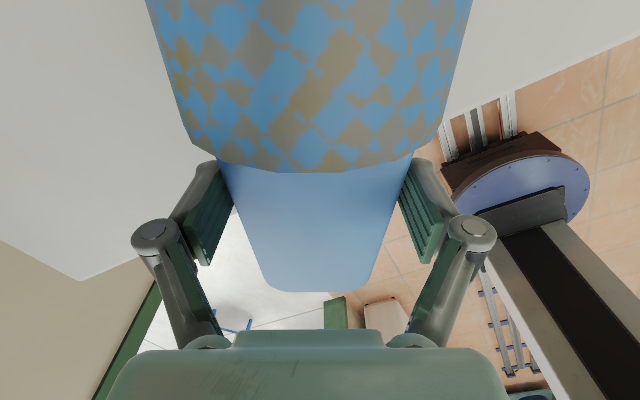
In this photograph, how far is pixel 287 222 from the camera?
0.142 metres

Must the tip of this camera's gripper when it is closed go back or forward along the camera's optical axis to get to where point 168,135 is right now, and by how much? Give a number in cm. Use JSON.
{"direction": "forward", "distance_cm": 6.4}

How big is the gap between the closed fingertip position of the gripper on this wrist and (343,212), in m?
0.019

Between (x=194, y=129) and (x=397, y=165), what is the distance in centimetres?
8.0

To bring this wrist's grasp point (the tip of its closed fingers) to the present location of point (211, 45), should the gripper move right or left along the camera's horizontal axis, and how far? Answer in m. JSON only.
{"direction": "left", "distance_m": 0.021}

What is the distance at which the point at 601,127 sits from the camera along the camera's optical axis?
1.002 m

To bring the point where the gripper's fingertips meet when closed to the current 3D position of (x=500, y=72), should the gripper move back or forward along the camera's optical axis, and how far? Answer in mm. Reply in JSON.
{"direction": "forward", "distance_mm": 37}

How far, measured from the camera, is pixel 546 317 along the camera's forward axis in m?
0.774

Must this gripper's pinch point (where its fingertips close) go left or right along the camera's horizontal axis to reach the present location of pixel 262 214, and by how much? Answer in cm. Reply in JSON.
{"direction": "left", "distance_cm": 2.6}

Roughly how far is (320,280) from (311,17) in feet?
0.483

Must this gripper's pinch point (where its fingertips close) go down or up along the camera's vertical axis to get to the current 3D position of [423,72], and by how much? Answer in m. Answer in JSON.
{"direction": "up", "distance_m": 0.023}

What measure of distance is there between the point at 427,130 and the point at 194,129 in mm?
65

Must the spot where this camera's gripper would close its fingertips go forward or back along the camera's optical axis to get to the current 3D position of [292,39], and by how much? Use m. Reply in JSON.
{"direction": "back", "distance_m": 0.080}

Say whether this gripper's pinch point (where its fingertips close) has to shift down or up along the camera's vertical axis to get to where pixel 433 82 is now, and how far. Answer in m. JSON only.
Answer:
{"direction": "up", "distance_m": 0.023}

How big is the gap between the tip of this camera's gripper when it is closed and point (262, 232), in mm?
38

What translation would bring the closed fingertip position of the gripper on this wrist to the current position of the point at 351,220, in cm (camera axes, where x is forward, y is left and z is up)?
(0.5, -1.8, -1.7)

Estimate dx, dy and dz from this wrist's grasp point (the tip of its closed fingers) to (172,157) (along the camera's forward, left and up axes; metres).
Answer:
(0.075, 0.109, 0.025)

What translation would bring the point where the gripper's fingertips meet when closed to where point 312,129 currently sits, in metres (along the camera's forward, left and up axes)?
(-0.071, -0.001, 0.009)

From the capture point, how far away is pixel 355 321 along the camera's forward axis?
174.1 centimetres

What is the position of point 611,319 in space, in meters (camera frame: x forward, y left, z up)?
(0.708, -0.736, -0.302)
